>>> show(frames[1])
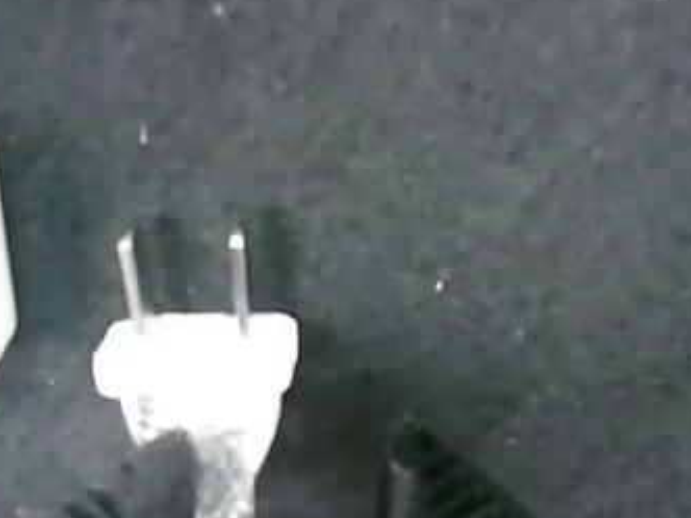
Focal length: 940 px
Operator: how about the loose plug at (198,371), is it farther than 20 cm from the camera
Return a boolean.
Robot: false
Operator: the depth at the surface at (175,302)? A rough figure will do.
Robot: about 12 cm
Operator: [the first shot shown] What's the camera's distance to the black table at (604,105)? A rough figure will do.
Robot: about 11 cm
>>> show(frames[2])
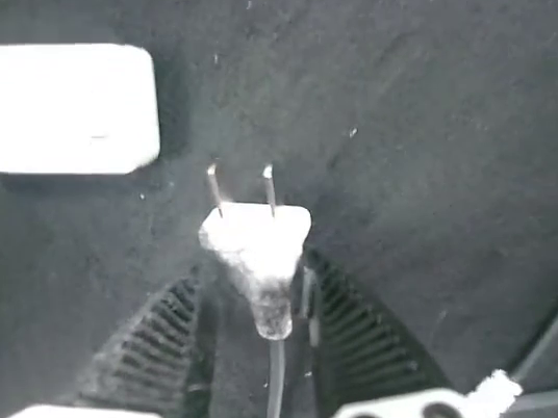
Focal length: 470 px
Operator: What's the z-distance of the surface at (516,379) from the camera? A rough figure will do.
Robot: about 16 cm
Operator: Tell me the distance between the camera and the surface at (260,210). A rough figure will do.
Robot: about 13 cm
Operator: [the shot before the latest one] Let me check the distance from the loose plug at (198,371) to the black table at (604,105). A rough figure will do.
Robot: about 6 cm
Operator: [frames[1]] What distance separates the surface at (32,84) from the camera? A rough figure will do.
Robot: about 11 cm
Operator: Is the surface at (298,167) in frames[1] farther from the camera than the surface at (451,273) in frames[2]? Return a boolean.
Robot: false
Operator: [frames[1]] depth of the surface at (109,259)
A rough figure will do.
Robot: about 11 cm
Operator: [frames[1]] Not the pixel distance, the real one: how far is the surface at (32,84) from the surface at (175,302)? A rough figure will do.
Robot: about 3 cm
